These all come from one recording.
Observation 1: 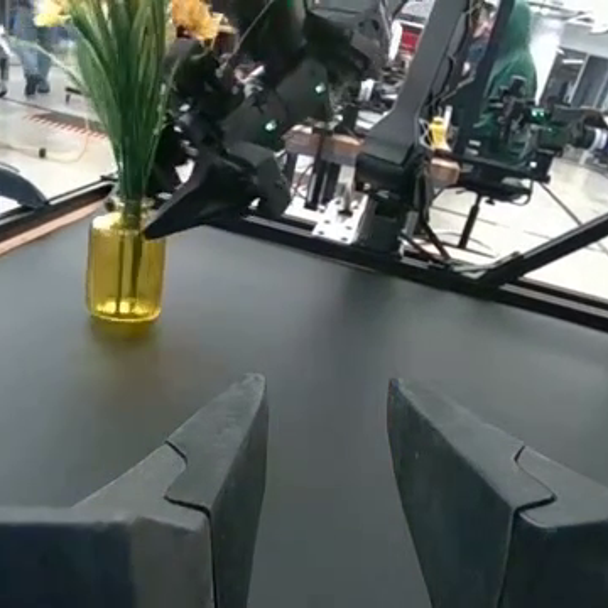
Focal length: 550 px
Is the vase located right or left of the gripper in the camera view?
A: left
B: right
A
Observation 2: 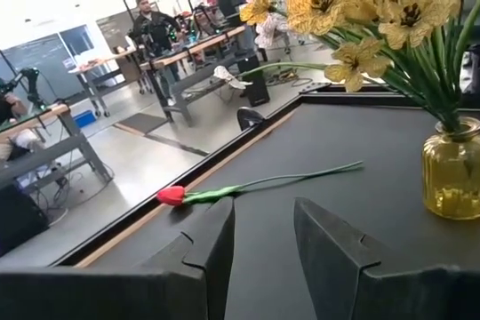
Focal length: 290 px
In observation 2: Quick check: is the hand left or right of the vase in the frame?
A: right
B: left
B
